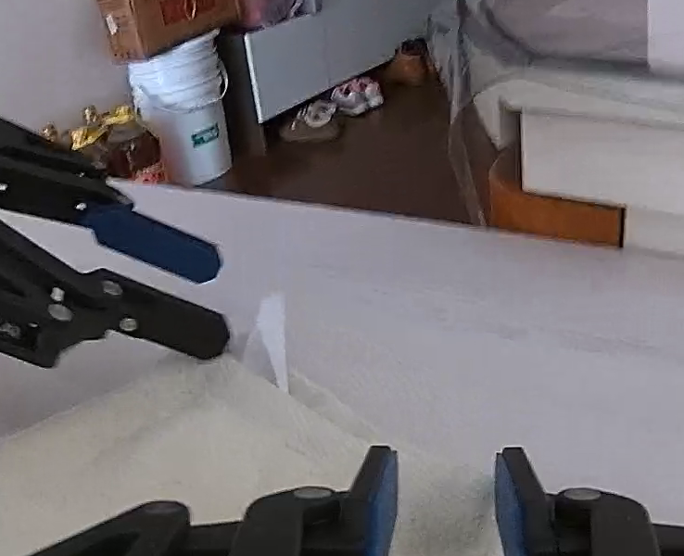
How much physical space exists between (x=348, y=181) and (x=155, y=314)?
72.97 inches

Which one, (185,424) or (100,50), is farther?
(100,50)

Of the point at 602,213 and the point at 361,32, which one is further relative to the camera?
the point at 361,32

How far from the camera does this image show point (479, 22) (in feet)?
1.203

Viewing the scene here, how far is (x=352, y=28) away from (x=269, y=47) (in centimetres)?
48.7

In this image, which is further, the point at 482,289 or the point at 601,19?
the point at 601,19

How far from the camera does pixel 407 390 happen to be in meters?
0.249

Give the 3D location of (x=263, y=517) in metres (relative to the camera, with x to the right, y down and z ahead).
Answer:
(-0.011, 0.032, 0.089)

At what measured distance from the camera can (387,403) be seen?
0.805ft

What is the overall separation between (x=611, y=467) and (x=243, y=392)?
127 mm

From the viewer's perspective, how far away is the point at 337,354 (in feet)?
0.908

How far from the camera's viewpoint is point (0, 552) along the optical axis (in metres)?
0.176

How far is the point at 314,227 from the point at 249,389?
0.160 m

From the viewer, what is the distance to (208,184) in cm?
216.7

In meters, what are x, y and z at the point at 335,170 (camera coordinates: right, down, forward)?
(-0.025, -0.331, 2.121)

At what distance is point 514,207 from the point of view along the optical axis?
343mm

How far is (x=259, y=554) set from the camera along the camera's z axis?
0.257 ft

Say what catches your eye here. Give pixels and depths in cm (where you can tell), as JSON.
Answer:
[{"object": "towel", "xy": [115, 446], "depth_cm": 21.2}, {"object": "tag", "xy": [273, 340]}]
